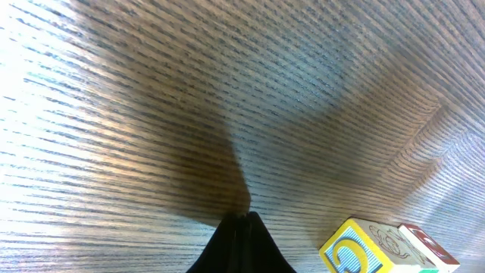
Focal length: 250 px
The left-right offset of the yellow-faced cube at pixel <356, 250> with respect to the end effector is 5.6cm to the right.
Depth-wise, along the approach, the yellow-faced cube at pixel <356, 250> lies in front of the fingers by 1.2cm.
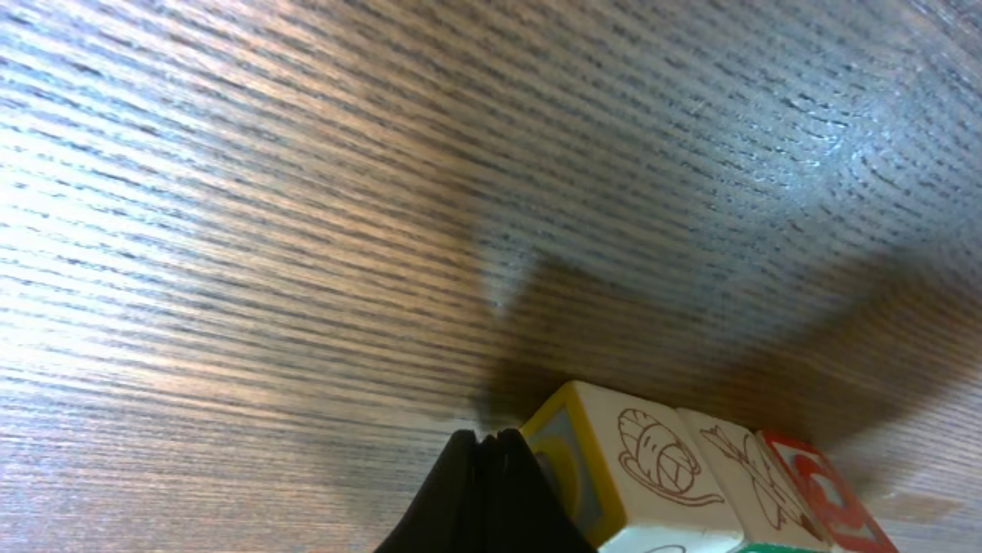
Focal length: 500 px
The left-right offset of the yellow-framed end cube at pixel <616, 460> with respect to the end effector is 2.3cm to the right.
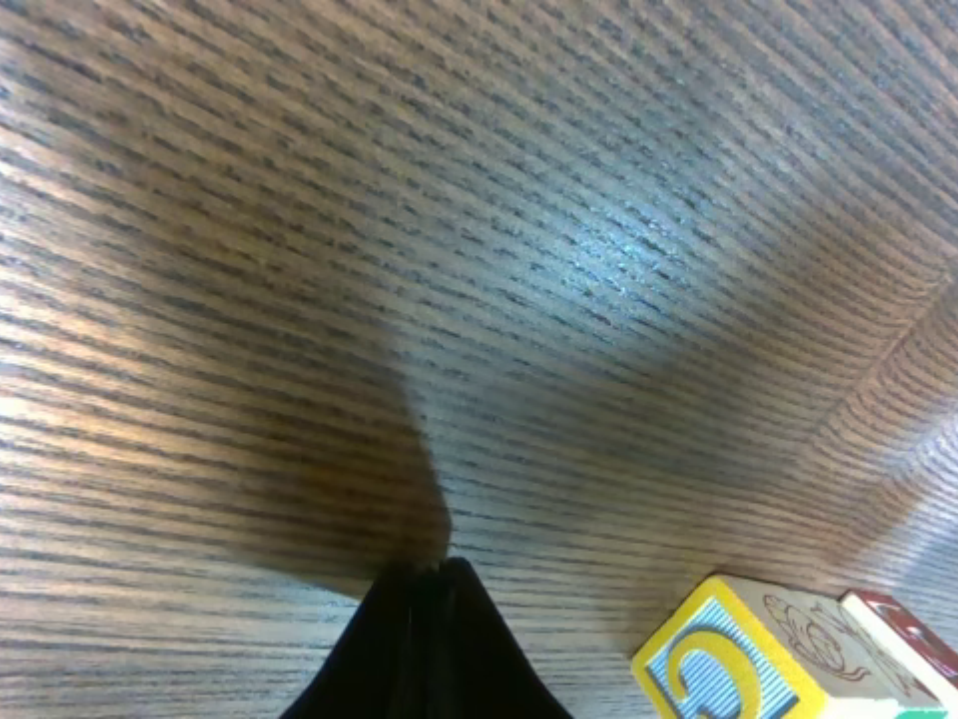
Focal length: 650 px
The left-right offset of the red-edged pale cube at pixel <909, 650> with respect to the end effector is 10.7cm to the right.
